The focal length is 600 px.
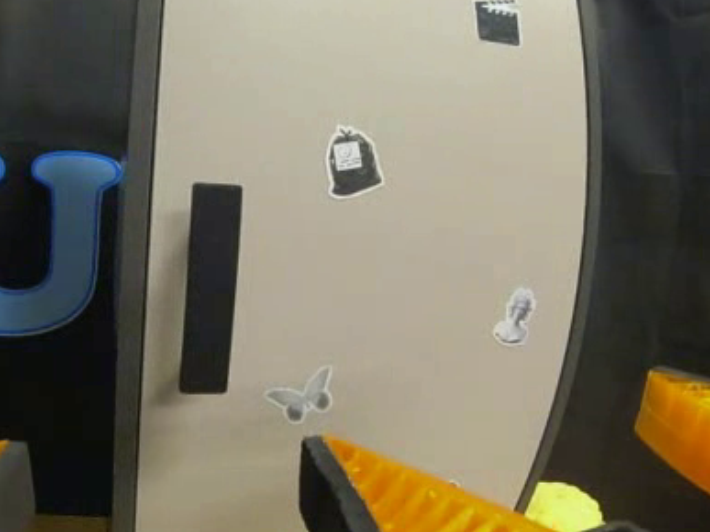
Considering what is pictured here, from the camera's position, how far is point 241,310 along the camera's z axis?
0.381 meters

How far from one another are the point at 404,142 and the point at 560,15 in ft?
0.647

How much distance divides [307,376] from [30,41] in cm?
65.2

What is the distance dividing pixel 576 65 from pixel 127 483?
503 mm

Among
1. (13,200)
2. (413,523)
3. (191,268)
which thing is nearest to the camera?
(413,523)

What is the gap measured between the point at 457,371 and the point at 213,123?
0.281 m

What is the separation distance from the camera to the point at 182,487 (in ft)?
1.299

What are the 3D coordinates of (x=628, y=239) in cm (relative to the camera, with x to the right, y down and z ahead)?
(61.5, -3.7, 120.8)

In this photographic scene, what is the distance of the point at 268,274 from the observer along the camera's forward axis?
383 mm

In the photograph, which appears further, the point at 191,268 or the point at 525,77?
the point at 525,77

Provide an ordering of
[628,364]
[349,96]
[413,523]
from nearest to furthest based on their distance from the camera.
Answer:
1. [413,523]
2. [349,96]
3. [628,364]

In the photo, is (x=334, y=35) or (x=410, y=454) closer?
(x=334, y=35)

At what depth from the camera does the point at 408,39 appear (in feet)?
1.274

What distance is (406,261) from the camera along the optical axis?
419 millimetres

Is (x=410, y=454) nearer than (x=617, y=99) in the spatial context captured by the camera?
Yes

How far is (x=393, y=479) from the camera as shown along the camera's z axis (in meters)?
0.141

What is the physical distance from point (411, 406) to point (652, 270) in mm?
952

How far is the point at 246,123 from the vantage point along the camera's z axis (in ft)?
1.177

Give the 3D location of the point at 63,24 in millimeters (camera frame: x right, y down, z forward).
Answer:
(-398, -385, 683)

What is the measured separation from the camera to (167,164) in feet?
1.132

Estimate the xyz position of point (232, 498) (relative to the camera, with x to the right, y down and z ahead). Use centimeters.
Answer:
(-7.9, 20.3, 41.2)

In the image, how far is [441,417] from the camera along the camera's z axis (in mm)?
462

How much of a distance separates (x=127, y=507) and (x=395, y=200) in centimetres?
31.8
